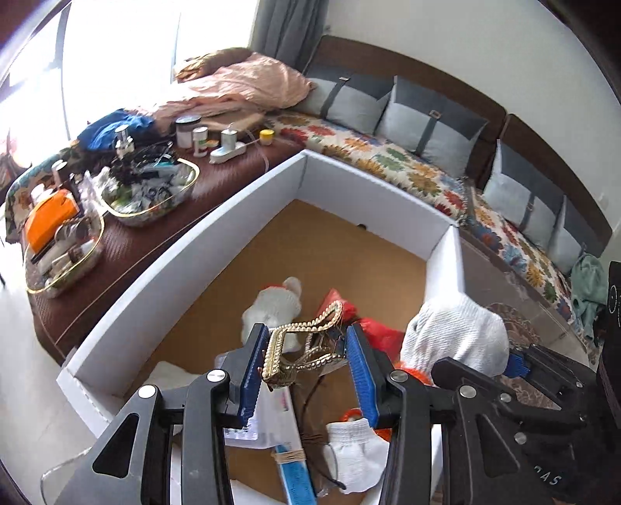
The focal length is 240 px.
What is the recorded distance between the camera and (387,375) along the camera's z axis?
79mm

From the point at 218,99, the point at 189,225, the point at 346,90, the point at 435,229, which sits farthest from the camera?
the point at 346,90

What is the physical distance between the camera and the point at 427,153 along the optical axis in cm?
105.8

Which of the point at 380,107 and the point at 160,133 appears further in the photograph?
the point at 380,107

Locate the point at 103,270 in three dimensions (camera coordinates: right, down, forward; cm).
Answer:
(-39.7, 0.0, 35.0)

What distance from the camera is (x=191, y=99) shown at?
68.0 cm

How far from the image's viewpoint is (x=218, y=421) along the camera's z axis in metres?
0.06

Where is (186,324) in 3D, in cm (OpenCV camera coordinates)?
(-14.5, 6.7, 26.6)

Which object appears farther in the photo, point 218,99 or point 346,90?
point 346,90

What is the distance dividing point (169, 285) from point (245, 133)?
69.5cm

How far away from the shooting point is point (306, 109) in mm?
1151

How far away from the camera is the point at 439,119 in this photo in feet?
3.10

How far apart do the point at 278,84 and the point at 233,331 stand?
1.24 meters

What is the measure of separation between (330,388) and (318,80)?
59.12 inches

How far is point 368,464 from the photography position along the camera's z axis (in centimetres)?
16.7

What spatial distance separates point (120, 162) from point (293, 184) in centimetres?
41.9

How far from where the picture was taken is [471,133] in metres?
0.92

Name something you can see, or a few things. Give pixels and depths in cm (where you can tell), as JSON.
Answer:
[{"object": "white-walled box", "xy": [175, 264], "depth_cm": 21.5}, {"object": "floral-covered sofa", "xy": [408, 163], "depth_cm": 98.3}, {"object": "white plush toy", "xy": [276, 307], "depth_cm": 26.4}, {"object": "gold beaded hair clip", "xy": [307, 338]}, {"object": "blue strip", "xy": [295, 474], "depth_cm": 15.3}]
